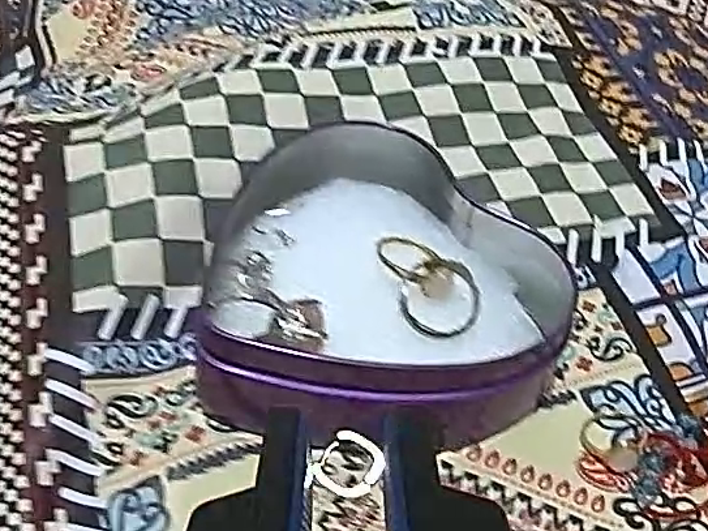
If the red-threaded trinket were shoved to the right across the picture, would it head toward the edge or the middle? the edge
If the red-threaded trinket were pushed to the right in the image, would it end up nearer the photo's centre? no
